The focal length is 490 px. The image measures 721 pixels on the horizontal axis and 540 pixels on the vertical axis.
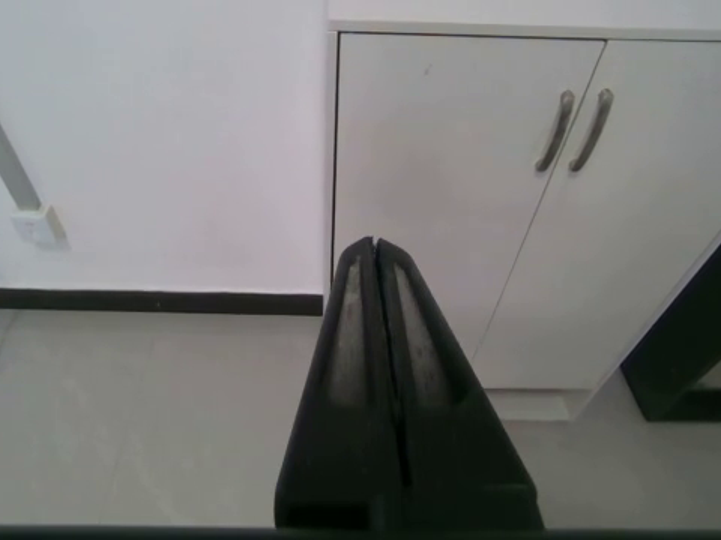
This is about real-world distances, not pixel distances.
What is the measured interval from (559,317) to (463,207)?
32.3cm

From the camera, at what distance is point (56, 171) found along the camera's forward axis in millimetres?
935

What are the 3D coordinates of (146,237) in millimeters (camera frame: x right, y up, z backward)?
(-480, 73, -1070)

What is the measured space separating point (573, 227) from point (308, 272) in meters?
0.640

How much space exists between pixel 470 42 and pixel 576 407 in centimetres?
87.1

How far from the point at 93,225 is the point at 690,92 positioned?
106.6 cm

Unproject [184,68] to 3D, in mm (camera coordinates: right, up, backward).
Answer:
(-295, 337, -802)

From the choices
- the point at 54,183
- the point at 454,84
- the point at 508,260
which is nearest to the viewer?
the point at 454,84

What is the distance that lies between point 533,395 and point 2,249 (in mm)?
1274

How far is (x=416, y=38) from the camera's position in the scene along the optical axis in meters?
0.475

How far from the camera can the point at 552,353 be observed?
0.920 m

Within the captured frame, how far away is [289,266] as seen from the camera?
1147 millimetres

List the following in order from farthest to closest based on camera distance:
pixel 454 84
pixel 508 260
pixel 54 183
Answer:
1. pixel 54 183
2. pixel 508 260
3. pixel 454 84

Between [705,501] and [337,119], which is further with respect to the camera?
[705,501]

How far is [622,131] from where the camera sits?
576 millimetres

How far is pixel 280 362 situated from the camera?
1172 millimetres

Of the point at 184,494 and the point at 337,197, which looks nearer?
the point at 337,197

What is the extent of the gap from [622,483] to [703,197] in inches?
27.08

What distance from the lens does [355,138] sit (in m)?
0.547

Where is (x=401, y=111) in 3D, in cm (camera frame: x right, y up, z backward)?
(4.3, 17.0, -53.0)

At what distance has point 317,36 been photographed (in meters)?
0.749

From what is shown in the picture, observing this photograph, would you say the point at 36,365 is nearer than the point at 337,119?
No

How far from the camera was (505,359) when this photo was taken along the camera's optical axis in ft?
3.049
